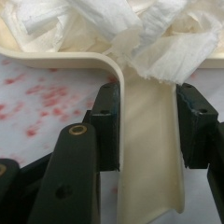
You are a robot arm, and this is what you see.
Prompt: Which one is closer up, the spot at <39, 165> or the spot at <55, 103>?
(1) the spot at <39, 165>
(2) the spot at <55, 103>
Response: (1) the spot at <39, 165>

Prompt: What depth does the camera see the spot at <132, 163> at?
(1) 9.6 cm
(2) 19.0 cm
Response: (1) 9.6 cm

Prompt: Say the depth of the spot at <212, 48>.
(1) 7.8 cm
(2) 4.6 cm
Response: (1) 7.8 cm

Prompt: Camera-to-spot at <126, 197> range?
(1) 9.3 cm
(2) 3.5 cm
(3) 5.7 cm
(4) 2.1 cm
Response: (1) 9.3 cm

